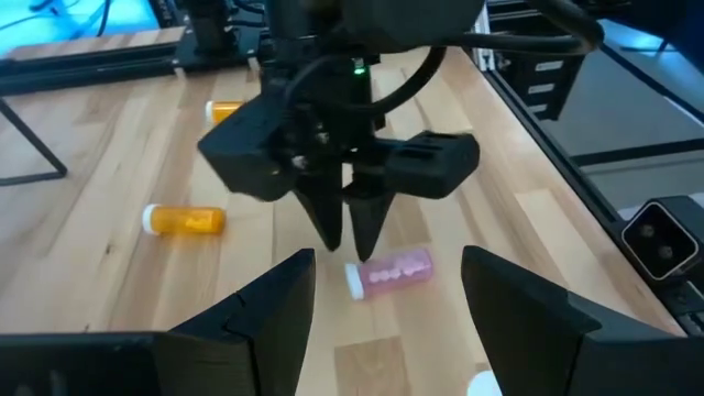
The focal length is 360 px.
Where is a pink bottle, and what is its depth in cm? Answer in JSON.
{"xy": [377, 276], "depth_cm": 27.6}
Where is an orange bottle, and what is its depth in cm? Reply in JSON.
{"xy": [165, 219], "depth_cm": 30.8}
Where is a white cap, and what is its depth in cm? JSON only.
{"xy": [350, 267], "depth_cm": 28.1}
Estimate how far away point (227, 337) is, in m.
0.057
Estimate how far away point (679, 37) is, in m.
2.141
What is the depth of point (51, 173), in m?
0.386
